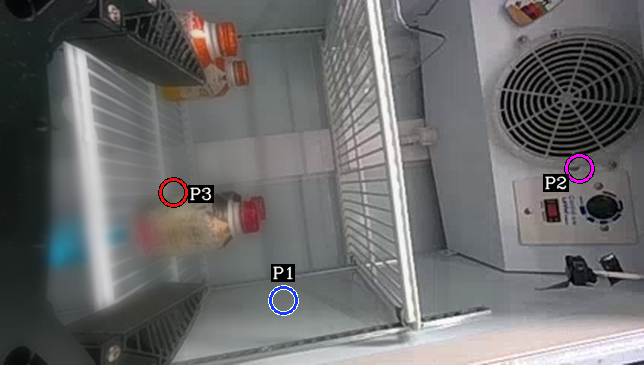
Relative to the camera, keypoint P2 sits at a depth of forty-four centimetres.
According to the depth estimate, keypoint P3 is sixty centimetres from the camera.
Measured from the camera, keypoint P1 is fifty centimetres away.
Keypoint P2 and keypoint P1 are forty-six centimetres apart.
